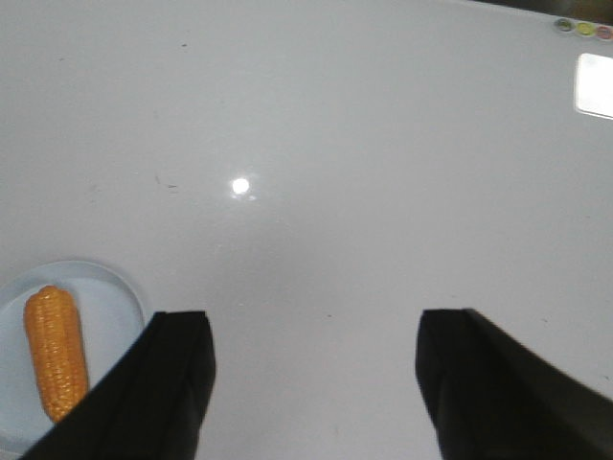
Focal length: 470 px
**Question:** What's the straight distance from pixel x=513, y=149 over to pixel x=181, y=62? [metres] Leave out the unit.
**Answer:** 0.45

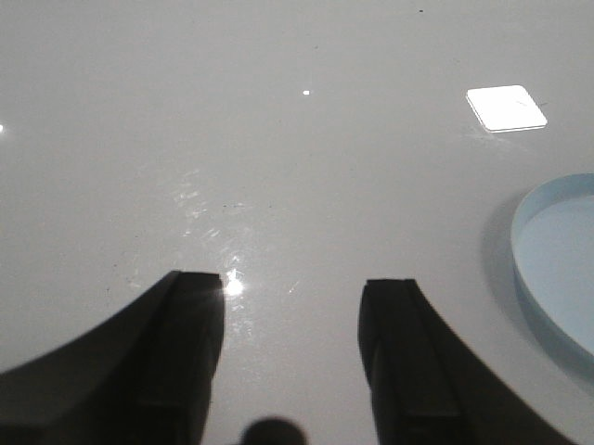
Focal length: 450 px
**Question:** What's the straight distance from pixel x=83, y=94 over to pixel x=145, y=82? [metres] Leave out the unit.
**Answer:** 0.07

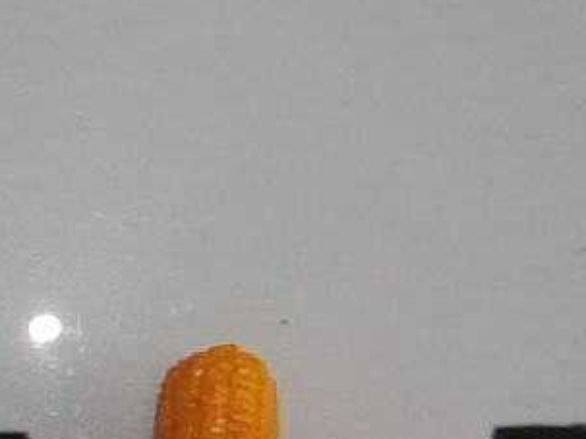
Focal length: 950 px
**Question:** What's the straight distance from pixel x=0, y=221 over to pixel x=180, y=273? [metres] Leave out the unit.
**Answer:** 0.08

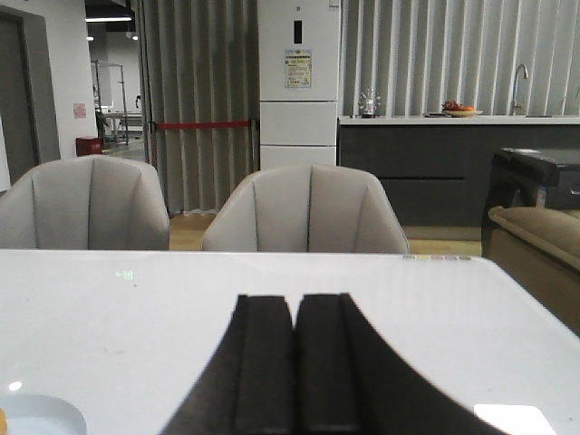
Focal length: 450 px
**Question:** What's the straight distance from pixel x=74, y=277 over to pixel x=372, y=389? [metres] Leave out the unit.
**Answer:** 0.85

